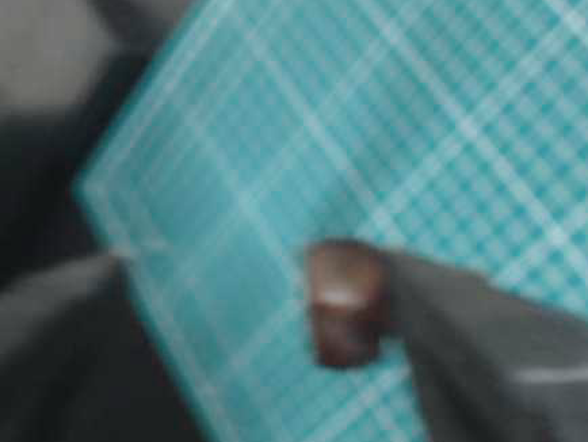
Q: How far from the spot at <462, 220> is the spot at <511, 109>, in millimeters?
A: 44 millimeters
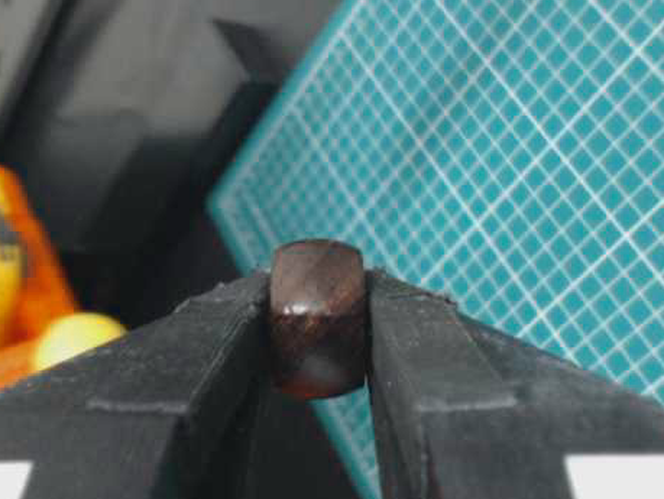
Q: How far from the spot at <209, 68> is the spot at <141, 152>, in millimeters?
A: 70 millimeters
